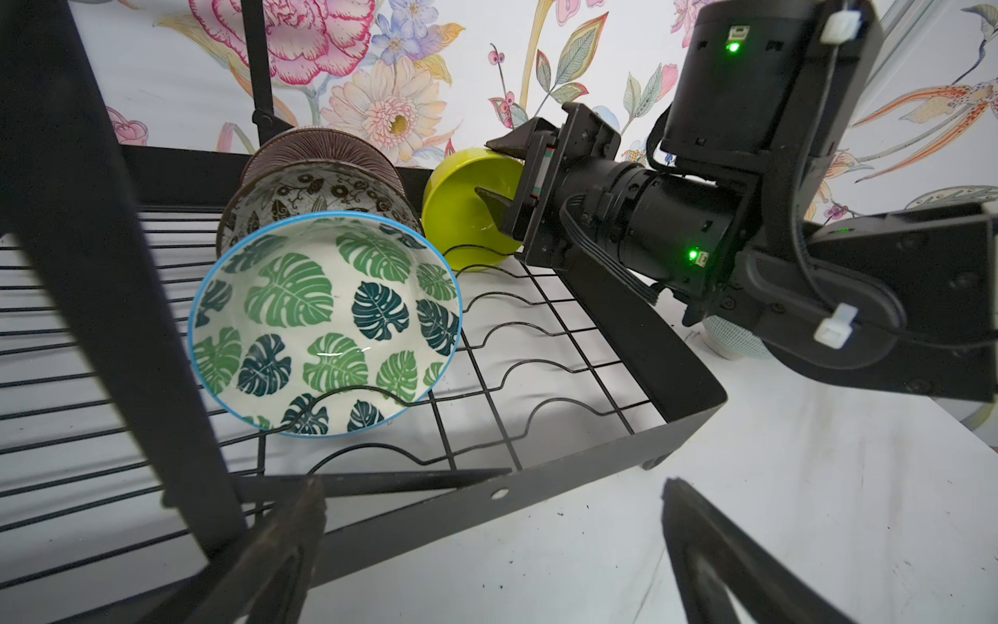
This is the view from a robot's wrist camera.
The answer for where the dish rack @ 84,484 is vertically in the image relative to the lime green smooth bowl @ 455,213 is down.
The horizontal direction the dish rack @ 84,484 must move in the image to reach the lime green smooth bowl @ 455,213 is right.
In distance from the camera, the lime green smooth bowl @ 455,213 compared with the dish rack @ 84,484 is farther.
